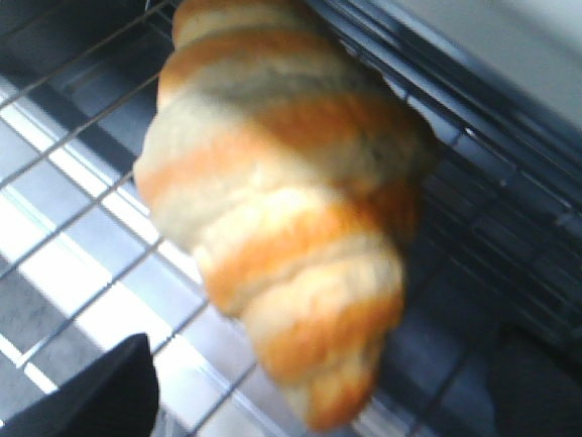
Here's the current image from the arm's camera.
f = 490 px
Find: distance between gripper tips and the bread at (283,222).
Looks like 1.5 inches.

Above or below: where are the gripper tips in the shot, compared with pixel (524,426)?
The gripper tips appear above pixel (524,426) in the shot.

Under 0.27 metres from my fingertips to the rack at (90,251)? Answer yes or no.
Yes.

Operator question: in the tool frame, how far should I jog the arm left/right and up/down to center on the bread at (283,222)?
It's 0.5 inches left and 1.1 inches up in the gripper's frame.

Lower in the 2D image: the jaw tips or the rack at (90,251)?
In the 2D image, the jaw tips appear lower than the rack at (90,251).

